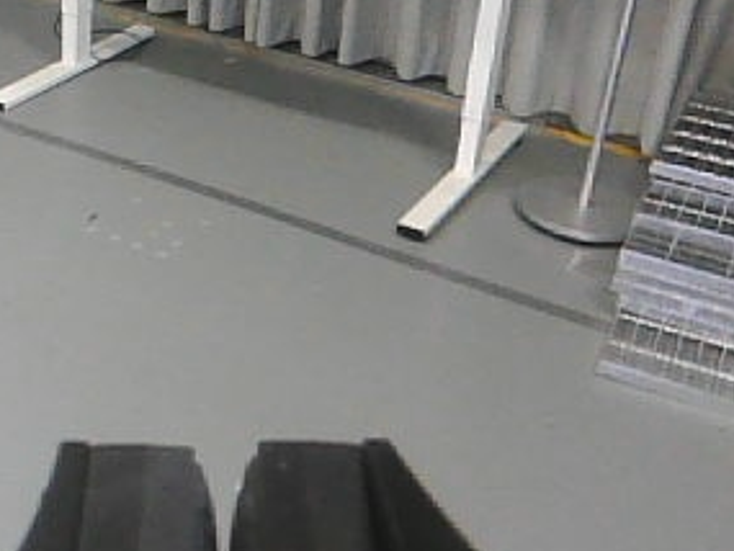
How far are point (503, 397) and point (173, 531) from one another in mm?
2002

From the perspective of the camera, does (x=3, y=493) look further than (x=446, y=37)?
No

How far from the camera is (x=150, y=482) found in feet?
0.348

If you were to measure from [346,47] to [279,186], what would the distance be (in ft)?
2.251

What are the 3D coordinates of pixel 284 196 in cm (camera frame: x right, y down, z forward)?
(-16.7, -16.0, 259.0)

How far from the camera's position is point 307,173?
2.697 meters

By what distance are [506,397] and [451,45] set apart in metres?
1.263

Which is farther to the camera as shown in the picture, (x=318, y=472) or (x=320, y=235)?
(x=320, y=235)

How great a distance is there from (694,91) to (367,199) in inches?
33.60

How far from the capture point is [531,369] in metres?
2.158

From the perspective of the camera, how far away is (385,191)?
265.5 centimetres

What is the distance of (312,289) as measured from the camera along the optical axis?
2289mm

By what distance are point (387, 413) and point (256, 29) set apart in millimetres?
1539

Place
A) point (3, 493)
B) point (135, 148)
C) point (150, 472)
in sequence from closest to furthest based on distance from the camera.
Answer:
point (150, 472), point (3, 493), point (135, 148)

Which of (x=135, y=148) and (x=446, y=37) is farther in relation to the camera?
(x=446, y=37)

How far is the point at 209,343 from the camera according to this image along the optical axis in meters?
2.091

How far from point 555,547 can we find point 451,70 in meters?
1.589

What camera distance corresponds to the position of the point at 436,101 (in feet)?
10.212

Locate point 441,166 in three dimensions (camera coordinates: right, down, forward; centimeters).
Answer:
(16.2, -24.0, 279.8)

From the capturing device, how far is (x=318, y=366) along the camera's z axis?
6.815 feet

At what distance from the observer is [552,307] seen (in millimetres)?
2345

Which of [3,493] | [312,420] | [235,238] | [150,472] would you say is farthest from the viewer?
[235,238]

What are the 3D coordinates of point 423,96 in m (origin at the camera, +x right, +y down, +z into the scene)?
(0.139, -0.440, 3.133)
